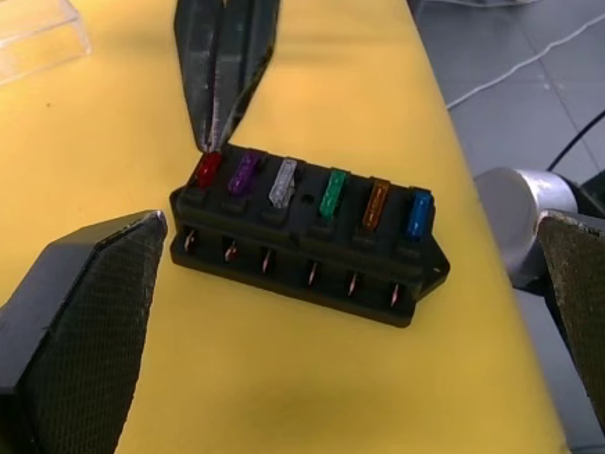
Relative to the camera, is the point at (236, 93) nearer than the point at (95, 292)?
nope

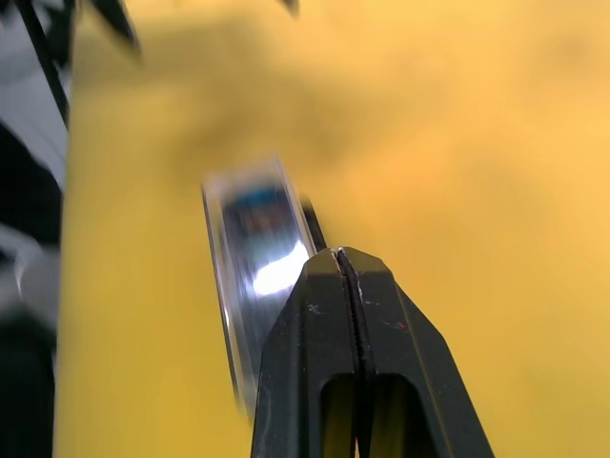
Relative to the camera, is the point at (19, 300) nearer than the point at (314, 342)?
nope

